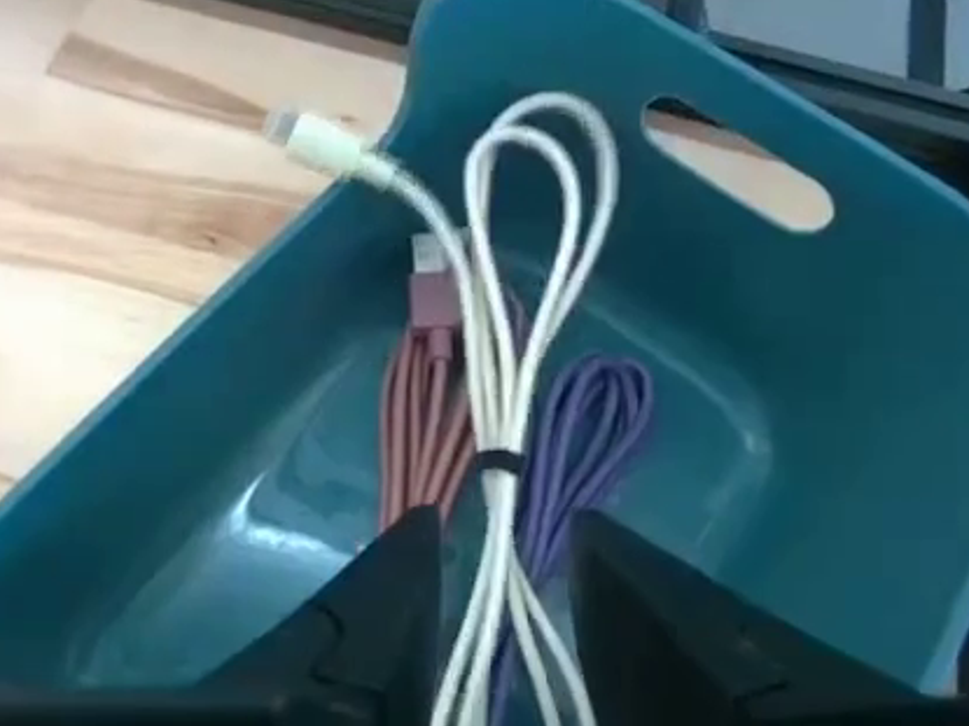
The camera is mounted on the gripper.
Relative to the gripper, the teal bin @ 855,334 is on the right.
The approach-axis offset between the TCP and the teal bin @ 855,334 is 64 mm.
